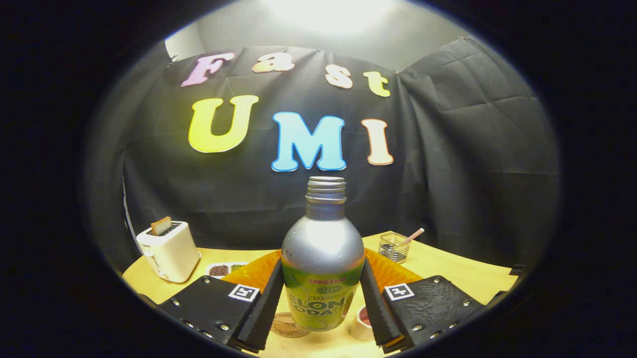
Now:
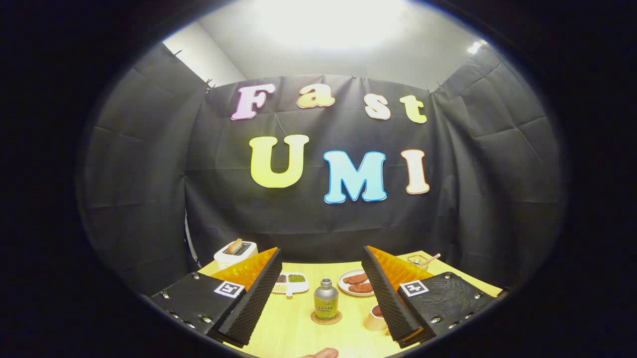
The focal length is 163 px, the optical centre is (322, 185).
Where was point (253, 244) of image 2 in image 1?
[183, 224]
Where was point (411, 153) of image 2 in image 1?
[372, 122]
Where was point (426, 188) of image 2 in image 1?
[389, 159]
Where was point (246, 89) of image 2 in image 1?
[205, 58]
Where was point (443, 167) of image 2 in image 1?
[407, 142]
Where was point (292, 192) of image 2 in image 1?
[235, 159]
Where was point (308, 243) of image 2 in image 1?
[254, 224]
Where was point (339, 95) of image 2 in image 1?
[300, 63]
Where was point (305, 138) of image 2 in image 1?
[255, 98]
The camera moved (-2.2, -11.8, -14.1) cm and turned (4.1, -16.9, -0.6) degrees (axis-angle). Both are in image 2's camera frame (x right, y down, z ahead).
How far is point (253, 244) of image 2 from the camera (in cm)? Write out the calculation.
Match in image 1: (183, 224)
Lens distortion: too large to triangulate
Depth ≈ 58.8 cm
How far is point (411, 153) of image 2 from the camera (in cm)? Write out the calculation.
Match in image 1: (372, 122)
Lens distortion: too large to triangulate
Depth ≈ 88.1 cm
